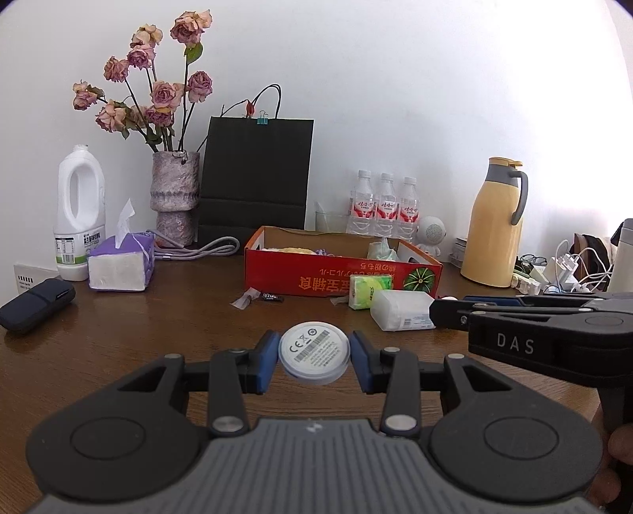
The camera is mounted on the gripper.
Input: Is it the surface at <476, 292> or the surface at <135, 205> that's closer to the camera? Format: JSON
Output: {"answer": "surface at <476, 292>"}
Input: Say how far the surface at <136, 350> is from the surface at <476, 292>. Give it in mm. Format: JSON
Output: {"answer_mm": 624}
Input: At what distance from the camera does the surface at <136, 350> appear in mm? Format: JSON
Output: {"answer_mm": 270}
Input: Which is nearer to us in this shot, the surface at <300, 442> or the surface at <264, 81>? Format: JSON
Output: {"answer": "surface at <300, 442>"}
